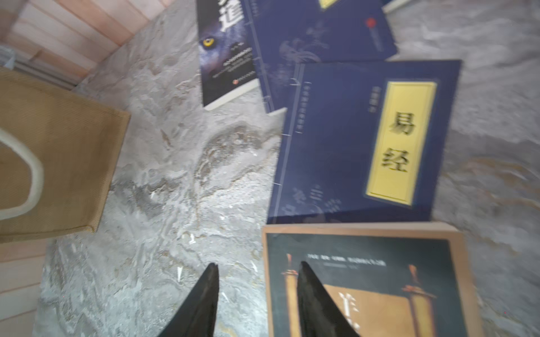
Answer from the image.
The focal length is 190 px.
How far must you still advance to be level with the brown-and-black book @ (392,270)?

Still 32 mm.

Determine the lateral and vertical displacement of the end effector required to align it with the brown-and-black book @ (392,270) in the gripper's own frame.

Move 98 mm to the right and 40 mm down.

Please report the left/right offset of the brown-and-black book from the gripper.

Roughly 98 mm to the right.

